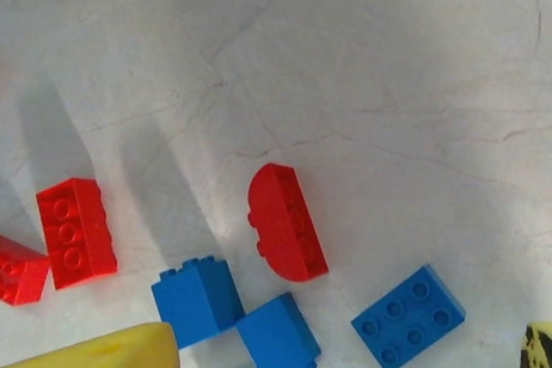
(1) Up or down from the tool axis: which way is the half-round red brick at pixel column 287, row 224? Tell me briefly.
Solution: Move down.
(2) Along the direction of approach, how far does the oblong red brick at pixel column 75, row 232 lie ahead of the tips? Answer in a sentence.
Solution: To be level with the oblong red brick at pixel column 75, row 232, the gripper must still advance 17.3 centimeters.
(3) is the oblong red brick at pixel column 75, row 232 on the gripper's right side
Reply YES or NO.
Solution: NO
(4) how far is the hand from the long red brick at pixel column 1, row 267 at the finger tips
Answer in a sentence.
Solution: The gap from the gripper tips to the long red brick at pixel column 1, row 267 is around 30.9 centimeters.
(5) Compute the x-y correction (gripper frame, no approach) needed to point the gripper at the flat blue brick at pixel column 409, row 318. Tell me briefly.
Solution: Go 3.1 centimeters right and 9.3 centimeters down.
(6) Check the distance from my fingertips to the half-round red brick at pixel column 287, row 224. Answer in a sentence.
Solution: The half-round red brick at pixel column 287, row 224 sits 14.9 centimeters from the gripper's fingertips.
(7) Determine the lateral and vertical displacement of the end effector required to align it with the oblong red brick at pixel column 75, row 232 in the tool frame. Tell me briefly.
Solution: You'd move 16.6 centimeters left and 8.9 centimeters down.
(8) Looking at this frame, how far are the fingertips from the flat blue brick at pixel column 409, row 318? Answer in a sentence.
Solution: The gap from the gripper tips to the flat blue brick at pixel column 409, row 318 is around 14.4 centimeters.
